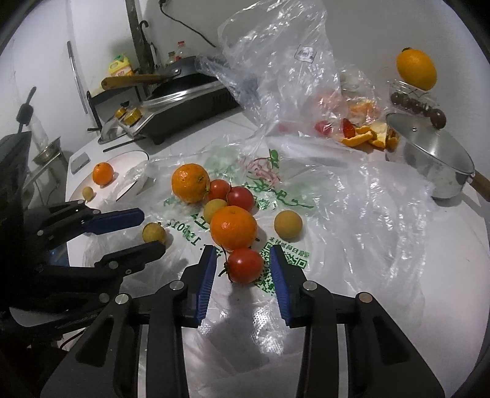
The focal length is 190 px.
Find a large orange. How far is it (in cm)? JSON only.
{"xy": [233, 227], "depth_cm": 14.5}
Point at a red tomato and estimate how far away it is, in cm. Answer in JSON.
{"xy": [239, 197], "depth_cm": 18.5}
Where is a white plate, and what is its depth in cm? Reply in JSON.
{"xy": [123, 162], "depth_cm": 30.4}
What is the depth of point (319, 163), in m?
0.15
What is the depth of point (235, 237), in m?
0.14
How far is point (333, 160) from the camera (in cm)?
13.8
